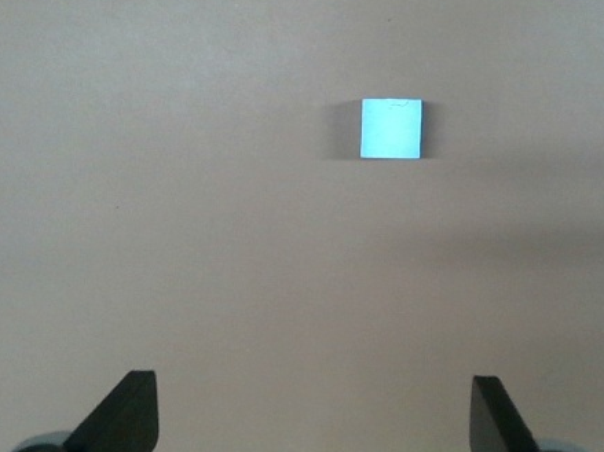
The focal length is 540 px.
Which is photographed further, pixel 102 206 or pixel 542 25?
pixel 102 206

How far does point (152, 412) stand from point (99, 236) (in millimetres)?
543

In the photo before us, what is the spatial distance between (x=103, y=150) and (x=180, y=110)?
0.340 ft

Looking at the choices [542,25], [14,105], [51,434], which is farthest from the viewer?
[51,434]

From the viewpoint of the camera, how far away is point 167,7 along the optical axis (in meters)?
0.589

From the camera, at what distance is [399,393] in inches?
25.77

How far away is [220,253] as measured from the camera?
0.644m

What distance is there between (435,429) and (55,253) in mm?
512

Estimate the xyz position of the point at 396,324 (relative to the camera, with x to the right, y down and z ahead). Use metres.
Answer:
(0.114, 0.118, 0.636)

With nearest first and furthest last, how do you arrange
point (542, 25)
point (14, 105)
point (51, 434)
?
point (542, 25), point (14, 105), point (51, 434)

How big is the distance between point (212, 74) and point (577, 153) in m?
0.417

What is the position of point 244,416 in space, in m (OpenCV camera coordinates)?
(-0.071, 0.240, 0.687)

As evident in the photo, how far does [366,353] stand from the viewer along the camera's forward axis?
25.54 inches

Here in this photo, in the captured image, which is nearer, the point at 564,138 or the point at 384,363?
the point at 564,138

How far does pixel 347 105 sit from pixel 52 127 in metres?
0.341

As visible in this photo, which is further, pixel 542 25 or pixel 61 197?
pixel 61 197

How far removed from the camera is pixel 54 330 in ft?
2.271

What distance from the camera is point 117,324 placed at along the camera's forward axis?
2.232 ft

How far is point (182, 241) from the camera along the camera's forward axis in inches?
25.44

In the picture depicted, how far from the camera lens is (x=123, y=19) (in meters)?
0.598

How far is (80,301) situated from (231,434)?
25.1 centimetres

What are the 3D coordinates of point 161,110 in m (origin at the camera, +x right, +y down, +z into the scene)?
(-0.158, -0.132, 0.615)

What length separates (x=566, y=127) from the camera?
1.845 feet
